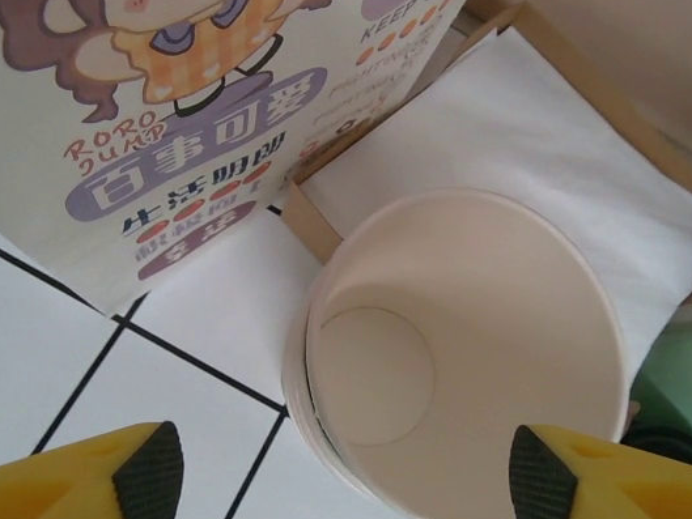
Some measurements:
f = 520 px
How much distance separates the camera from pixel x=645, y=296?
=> I'd estimate 12.2 in.
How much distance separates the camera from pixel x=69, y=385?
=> I'd estimate 10.4 in.
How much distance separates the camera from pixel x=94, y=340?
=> I'd estimate 10.7 in.
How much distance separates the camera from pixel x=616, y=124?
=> I'd estimate 13.6 in.
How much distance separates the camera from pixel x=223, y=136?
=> I'd estimate 6.6 in.
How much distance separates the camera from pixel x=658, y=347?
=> I'd estimate 12.6 in.
